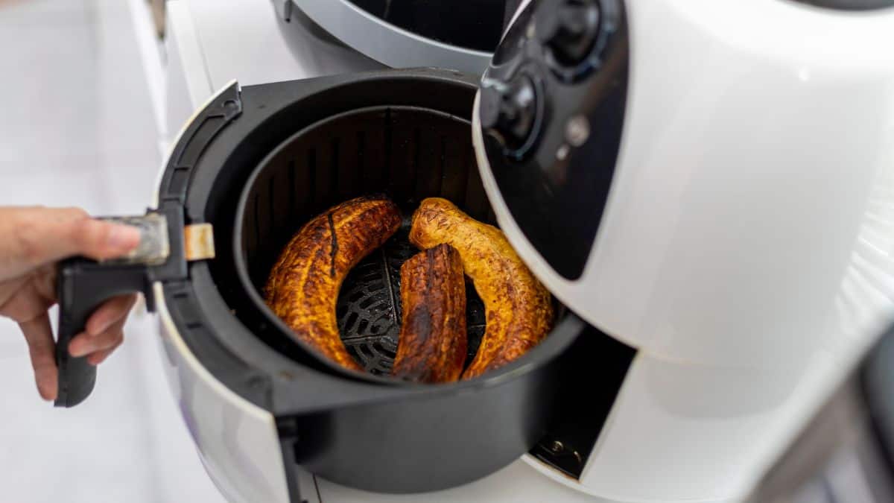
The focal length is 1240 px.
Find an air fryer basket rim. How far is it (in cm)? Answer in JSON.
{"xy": [325, 363], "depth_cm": 63.1}
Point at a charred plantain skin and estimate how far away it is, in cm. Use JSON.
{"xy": [490, 280], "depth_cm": 75.6}
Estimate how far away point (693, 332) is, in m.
0.605
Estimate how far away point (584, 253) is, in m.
0.611
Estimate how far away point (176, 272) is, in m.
0.641
